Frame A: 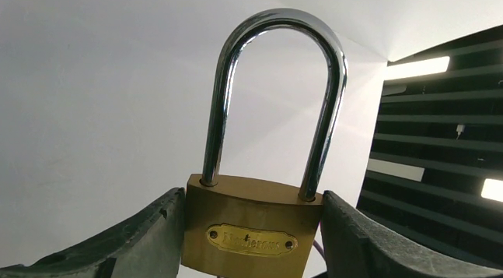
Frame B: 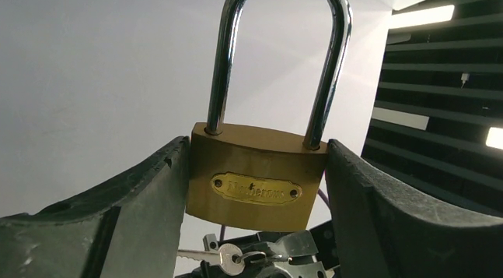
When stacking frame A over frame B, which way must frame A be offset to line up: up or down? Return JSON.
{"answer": "up"}
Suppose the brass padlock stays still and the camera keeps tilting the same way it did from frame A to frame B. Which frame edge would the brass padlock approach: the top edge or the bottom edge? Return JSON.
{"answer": "the top edge"}
